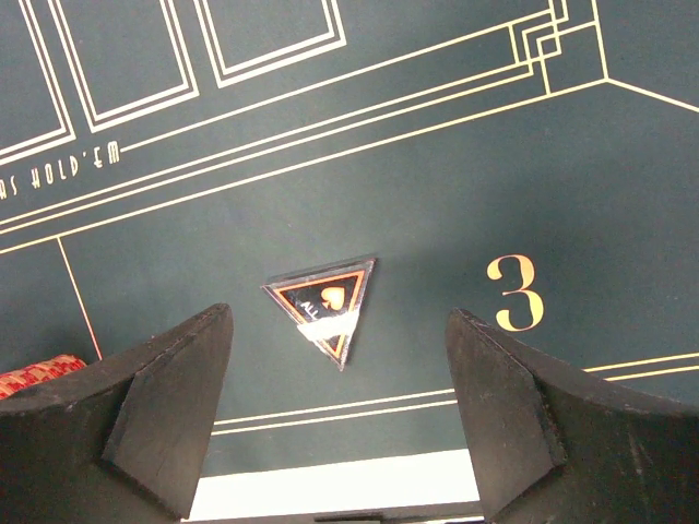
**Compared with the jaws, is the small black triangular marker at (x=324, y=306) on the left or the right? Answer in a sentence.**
From the hand's current position, the small black triangular marker at (x=324, y=306) is to the left.

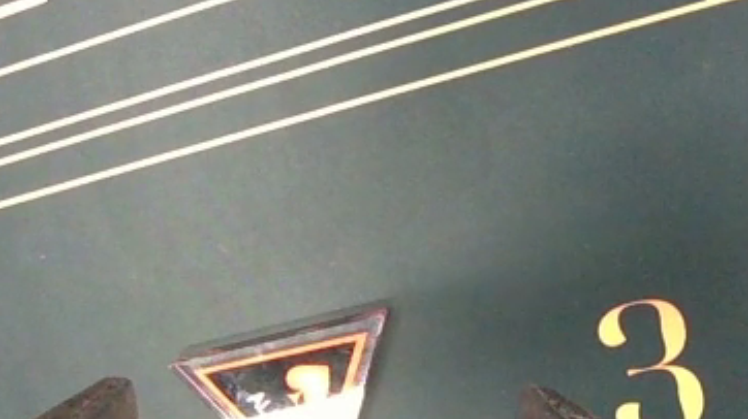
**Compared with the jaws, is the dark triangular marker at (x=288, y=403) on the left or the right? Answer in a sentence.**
From the hand's current position, the dark triangular marker at (x=288, y=403) is to the left.

